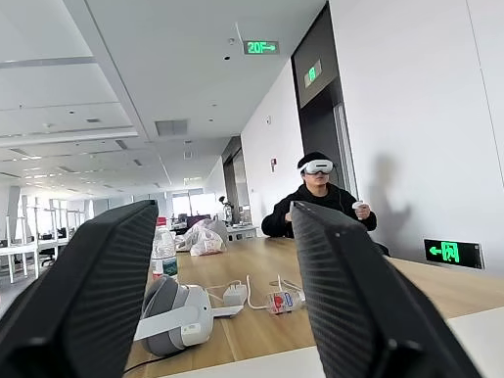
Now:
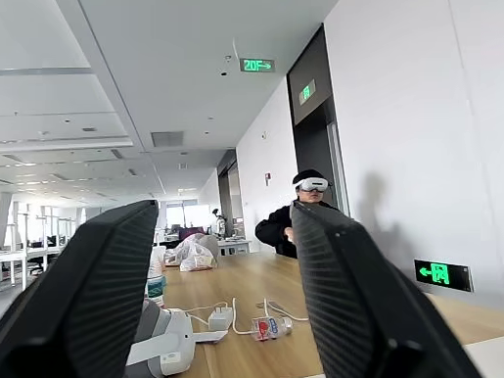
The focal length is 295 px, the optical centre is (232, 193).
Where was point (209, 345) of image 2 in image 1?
[226, 319]
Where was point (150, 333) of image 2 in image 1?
[169, 306]
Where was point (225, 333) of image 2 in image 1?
[241, 308]
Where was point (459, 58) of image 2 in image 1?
[470, 31]
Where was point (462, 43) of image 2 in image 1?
[472, 15]
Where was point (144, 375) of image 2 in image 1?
[166, 345]
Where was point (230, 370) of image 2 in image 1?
[248, 340]
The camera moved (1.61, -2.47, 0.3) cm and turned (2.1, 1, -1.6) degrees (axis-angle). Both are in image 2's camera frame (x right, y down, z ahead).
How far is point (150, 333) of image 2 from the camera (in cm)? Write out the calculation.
Match in image 1: (169, 306)
Lens distortion: small
With the camera's turn undone = (169, 306) rotated by (-2.1, -1, 1.6) degrees = (159, 317)
Disparity in y = 317 − 333 = -16 px
Pixels from centre = 317 − 193 = 124 px
Depth = (focal length × move down − pixels from centre × move ahead) ÷ disparity = (295 × (-2.47) − 124 × 0.3) ÷ (-16) = (-728.65 − 37.2) ÷ (-16) = -765.85 ÷ (-16) = 47.9 cm
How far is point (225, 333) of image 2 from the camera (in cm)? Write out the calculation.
Match in image 1: (241, 308)
Lens distortion: small
With the camera's turn undone = (241, 308) rotated by (-2.1, -1, 1.6) degrees = (233, 321)
Disparity in y = 321 − 333 = -12 px
Pixels from centre = 321 − 193 = 128 px
Depth = (focal length × move down − pixels from centre × move ahead) ÷ disparity = (295 × (-2.47) − 128 × 0.3) ÷ (-12) = (-728.65 − 38.4) ÷ (-12) = -767.05 ÷ (-12) = 63.9 cm
